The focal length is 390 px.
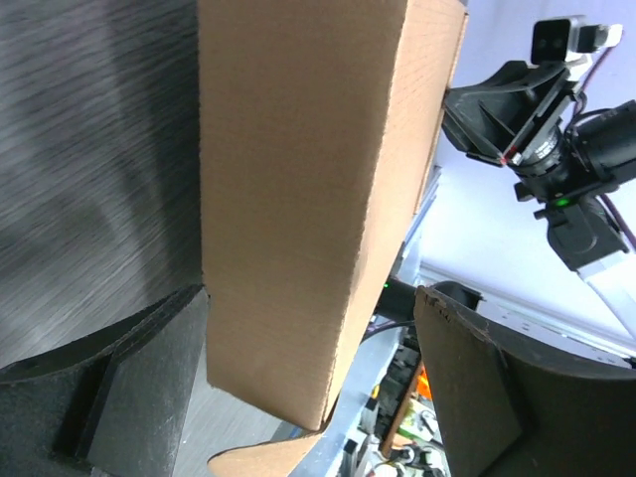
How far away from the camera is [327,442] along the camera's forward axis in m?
0.700

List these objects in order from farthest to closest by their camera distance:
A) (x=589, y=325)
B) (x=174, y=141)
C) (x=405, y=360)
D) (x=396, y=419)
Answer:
(x=405, y=360) → (x=396, y=419) → (x=589, y=325) → (x=174, y=141)

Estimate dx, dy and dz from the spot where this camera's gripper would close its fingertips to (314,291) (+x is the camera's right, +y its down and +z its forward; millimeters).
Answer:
(2, 1, -3)

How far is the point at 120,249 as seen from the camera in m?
0.168

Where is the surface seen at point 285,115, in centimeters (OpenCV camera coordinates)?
(-1.0, -3.9, 12.1)

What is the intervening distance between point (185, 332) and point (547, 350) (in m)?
0.097

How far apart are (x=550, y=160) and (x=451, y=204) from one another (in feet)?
1.409

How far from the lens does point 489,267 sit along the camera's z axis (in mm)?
855

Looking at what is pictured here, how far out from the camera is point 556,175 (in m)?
0.401

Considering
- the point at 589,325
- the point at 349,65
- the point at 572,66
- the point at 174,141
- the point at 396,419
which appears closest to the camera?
the point at 349,65

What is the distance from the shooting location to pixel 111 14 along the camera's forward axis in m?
0.131

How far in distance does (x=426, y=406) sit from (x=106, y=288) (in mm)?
2615

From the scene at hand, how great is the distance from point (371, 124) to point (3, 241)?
12.4 cm

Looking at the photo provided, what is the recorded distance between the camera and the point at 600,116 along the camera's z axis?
381mm

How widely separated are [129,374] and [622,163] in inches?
18.13

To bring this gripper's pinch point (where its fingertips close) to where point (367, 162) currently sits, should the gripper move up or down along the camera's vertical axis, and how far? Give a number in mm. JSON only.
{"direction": "up", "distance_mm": 42}

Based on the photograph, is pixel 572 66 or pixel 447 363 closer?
pixel 447 363

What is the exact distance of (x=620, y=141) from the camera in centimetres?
36.7

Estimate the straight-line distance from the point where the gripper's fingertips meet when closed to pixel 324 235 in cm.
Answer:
2.6

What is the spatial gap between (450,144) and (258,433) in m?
0.596

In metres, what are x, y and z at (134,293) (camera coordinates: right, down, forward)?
(-0.087, 0.025, 0.184)

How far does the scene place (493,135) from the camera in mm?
359

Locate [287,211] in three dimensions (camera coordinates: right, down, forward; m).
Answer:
(-0.011, -0.010, 0.136)

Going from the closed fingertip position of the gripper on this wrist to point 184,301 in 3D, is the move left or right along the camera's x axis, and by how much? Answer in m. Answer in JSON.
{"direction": "left", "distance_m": 0.038}

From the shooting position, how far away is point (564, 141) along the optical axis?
15.22 inches

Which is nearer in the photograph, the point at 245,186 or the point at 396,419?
the point at 245,186

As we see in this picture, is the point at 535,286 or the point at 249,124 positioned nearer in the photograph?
the point at 249,124
